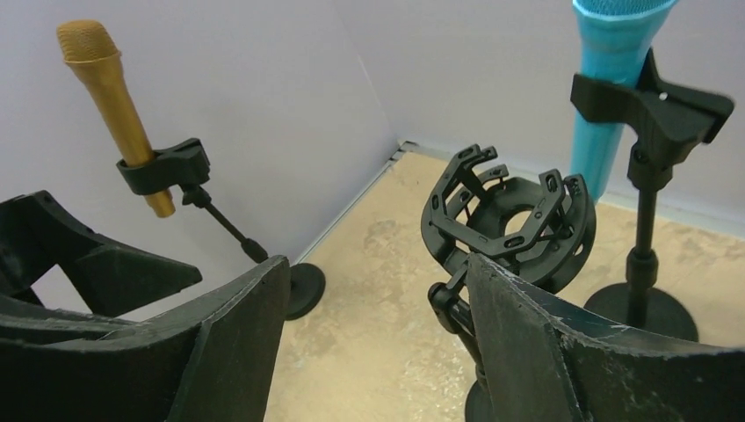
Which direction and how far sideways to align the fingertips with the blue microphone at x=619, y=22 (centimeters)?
12.4 centimeters right
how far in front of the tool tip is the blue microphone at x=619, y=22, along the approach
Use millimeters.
120 millimeters
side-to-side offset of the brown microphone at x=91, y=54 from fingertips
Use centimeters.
27.6 centimeters left
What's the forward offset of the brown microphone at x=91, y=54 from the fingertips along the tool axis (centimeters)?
28.2 centimeters
